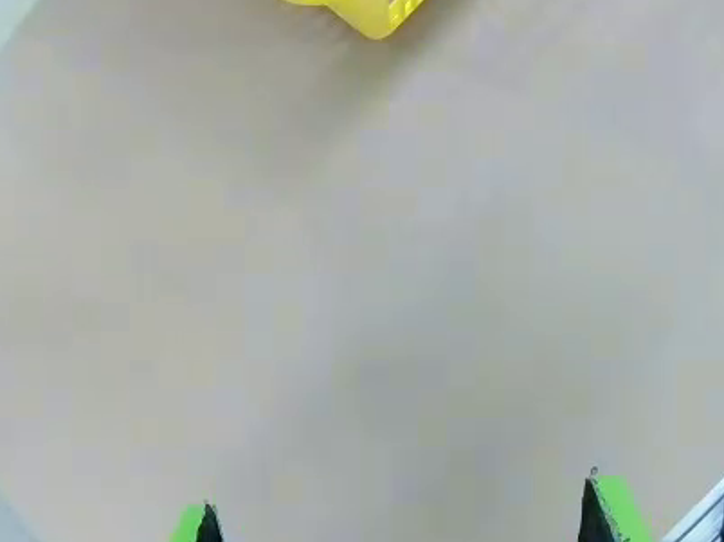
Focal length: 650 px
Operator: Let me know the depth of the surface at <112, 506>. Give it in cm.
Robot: about 43.8 centimeters
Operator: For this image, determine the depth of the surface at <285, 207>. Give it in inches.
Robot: about 16.2 inches
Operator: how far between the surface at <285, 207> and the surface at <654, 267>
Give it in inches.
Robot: about 9.3 inches
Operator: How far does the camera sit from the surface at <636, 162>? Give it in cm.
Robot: about 37.8 centimeters
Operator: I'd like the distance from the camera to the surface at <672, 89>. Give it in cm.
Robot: about 37.3 centimeters
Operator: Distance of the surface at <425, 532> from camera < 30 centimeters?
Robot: no
